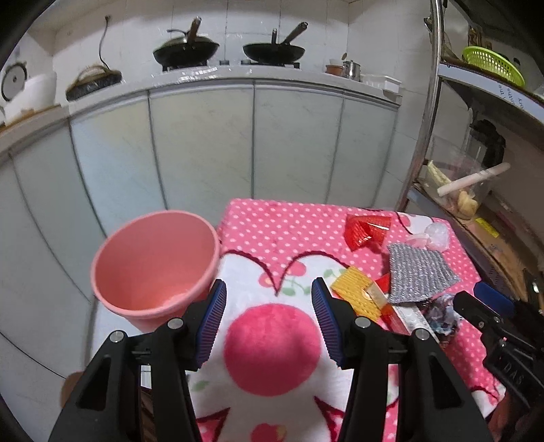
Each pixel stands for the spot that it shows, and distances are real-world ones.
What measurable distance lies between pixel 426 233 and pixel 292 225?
25.2 centimetres

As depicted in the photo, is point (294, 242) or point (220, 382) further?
point (294, 242)

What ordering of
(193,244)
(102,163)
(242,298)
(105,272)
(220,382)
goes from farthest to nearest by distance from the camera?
(102,163) > (193,244) > (105,272) > (242,298) > (220,382)

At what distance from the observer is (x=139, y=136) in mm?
621

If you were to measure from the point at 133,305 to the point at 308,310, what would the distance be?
32.6cm

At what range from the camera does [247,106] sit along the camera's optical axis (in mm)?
684

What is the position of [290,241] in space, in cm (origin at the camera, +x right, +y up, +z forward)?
(3.1, -1.8, 32.8)

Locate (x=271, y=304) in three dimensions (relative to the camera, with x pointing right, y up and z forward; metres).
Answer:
(0.001, -0.088, 0.240)

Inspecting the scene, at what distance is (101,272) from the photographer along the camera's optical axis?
254 millimetres

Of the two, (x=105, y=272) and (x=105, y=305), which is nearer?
(x=105, y=305)

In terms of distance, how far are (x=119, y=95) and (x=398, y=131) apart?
1291 millimetres

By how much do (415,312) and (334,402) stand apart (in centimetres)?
14.2

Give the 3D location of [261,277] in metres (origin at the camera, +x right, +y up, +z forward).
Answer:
(-0.011, -0.062, 0.270)

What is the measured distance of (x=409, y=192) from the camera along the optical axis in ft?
1.709

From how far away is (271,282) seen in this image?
267mm

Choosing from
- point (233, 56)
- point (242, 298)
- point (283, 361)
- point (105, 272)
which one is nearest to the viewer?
point (283, 361)

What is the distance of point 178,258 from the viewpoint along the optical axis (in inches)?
16.15

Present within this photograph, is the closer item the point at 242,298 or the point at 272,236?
the point at 242,298

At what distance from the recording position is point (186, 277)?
1.455 feet

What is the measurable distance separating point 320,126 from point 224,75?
454mm

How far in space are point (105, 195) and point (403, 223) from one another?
1064 mm

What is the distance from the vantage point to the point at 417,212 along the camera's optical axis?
52.2 cm

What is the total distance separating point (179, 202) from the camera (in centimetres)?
85.2
